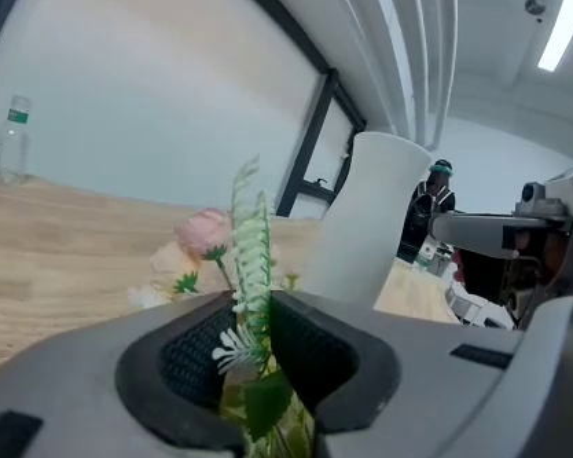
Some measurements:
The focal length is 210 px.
Q: is the camera less than 9.1 centimetres away from the vase located at <378, 215>
A: No.
Q: is the camera less than 20 centimetres away from the flowers located at <254, 257>
A: Yes.
Q: is the camera less than 300 centimetres away from the spot at pixel <289, 198>
A: Yes.
Q: is the camera less than 40 centimetres away from the spot at pixel <186, 172>
A: No.
Q: is the camera less than 60 centimetres away from the spot at pixel <264, 114>
A: No.
Q: is the camera less than 180 centimetres away from the spot at pixel <173, 161>
A: Yes.
Q: which one closer to camera, the spot at pixel <412, 136> or the spot at pixel <338, 164>?
A: The spot at pixel <338, 164>.
Q: What's the distance to the spot at pixel <360, 85> from the camera position? Report lengths in centimetres.
A: 135 centimetres.
